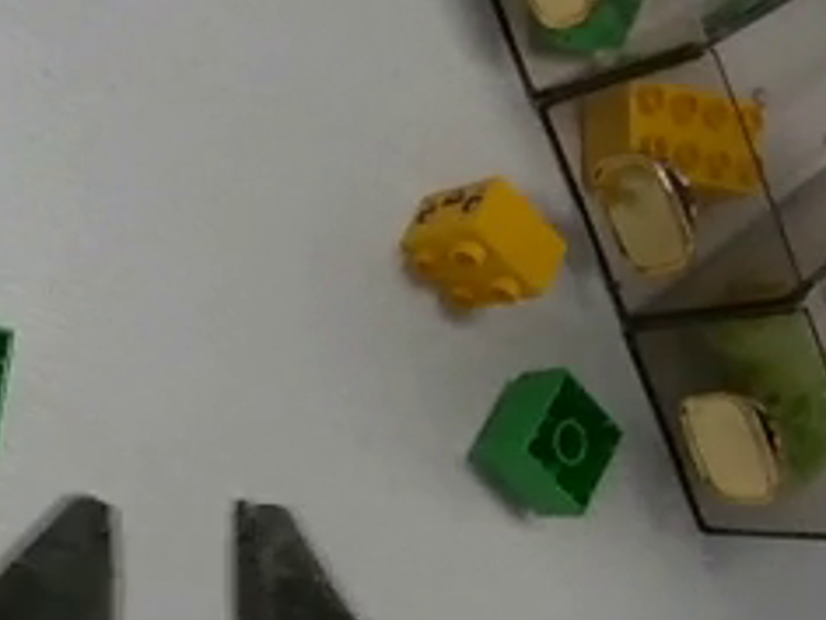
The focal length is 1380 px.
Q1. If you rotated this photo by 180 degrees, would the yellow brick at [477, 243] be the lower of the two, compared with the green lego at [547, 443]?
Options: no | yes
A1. yes

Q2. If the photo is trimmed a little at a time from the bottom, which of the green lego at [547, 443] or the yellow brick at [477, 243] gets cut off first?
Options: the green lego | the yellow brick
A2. the green lego

